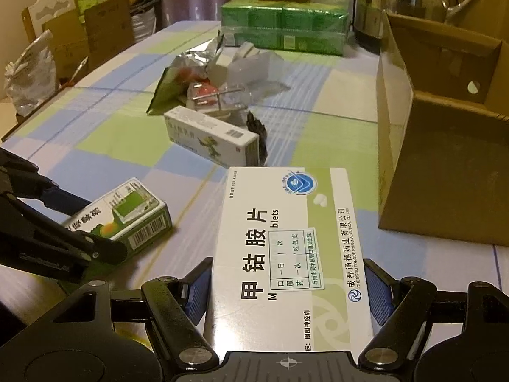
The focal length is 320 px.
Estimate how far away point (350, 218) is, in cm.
14.5
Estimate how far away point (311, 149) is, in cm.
36.8
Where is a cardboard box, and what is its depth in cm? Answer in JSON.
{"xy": [287, 273], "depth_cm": 12.5}
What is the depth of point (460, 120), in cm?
19.1
